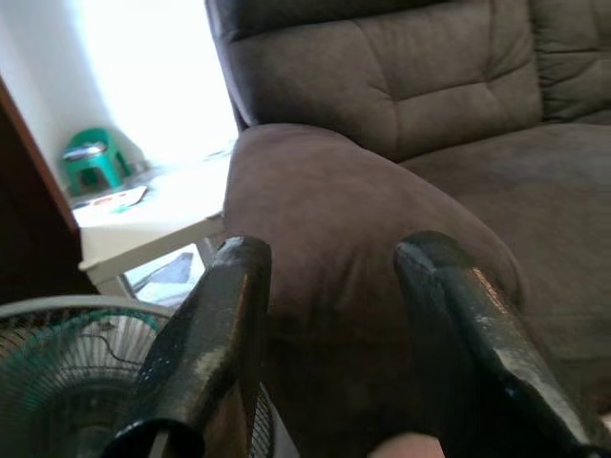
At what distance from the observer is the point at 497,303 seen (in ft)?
0.214

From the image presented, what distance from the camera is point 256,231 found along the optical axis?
1.084 feet

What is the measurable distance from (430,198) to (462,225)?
0.128ft

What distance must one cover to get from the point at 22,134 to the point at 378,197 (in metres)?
1.019

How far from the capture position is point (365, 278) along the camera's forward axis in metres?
0.286

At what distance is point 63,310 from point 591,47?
110.3 cm

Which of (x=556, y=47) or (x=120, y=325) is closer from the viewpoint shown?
(x=120, y=325)

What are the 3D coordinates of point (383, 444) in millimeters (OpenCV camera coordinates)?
(76, 223, 389)

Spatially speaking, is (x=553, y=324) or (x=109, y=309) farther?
(x=553, y=324)

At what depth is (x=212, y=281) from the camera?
7.3 cm

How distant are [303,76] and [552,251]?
556mm

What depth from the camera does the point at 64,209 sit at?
3.453 feet

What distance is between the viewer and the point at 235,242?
9.3 cm

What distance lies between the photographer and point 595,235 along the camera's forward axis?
0.441 meters

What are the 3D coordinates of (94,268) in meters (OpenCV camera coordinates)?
(-0.469, 0.097, 0.846)

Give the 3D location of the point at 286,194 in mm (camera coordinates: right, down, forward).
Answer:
(-20, -29, 363)

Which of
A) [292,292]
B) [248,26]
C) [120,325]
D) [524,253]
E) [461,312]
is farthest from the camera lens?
[248,26]

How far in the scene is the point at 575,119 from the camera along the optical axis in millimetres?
879

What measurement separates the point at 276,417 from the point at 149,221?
0.747 meters

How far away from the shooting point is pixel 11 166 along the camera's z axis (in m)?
0.997

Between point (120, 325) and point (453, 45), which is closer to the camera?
point (120, 325)

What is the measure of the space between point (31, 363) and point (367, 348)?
0.280 meters

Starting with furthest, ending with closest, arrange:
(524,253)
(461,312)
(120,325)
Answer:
(524,253), (120,325), (461,312)
